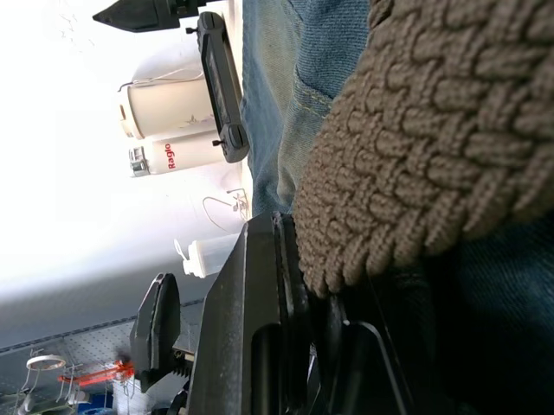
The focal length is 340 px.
Prompt: depth of the spot at <508, 124>
Response: 4.5 cm

Prompt: depth of the strap near <415, 147>
Response: 5.5 cm

Prompt: depth of the spot at <112, 72>
Response: 59.4 cm

Prompt: depth of the spot at <183, 159>
Response: 64.9 cm

Prompt: depth of the spot at <176, 135>
Response: 65.3 cm

Prompt: depth of the spot at <224, 273>
Response: 6.7 cm

Prompt: How much distance separates the camera from the spot at <499, 279>?
Response: 6.7 cm

